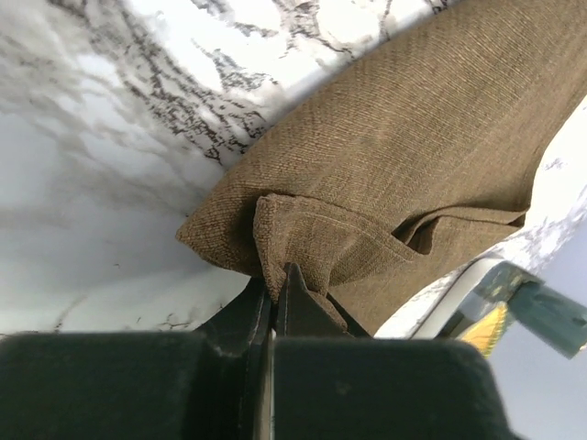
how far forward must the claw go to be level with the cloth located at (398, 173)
53 mm
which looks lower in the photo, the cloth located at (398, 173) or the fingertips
the fingertips
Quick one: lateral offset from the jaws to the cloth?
right 58 mm
